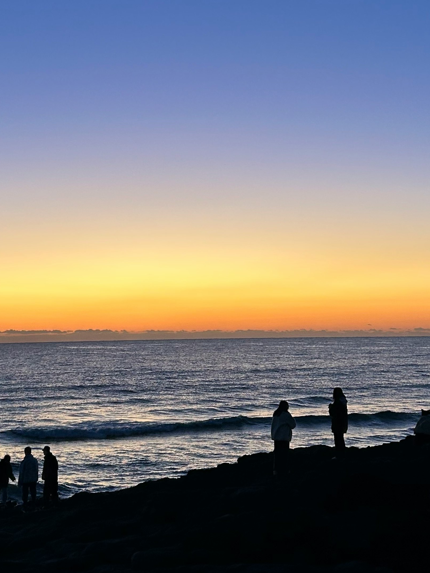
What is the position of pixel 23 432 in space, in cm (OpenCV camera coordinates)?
(-1177, 881, 5302)

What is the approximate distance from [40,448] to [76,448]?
286 centimetres

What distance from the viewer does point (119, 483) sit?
35.9 m

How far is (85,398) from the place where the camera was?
7975cm

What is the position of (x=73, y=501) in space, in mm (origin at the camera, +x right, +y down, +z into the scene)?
(-3652, 5435, 22541)

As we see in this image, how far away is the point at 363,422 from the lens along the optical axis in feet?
185

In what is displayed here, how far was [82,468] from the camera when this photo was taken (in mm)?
40059

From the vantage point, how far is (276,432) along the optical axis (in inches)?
796

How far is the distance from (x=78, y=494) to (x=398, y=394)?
201 feet

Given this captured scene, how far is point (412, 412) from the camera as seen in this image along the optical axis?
208 feet

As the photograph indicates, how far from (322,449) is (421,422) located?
2695 mm

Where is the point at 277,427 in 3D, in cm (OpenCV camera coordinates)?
(145, 321, 2018)

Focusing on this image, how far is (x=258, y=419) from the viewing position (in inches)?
2314

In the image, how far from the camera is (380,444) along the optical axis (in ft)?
103

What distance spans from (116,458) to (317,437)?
12.1 m

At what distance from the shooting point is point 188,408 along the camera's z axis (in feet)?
225
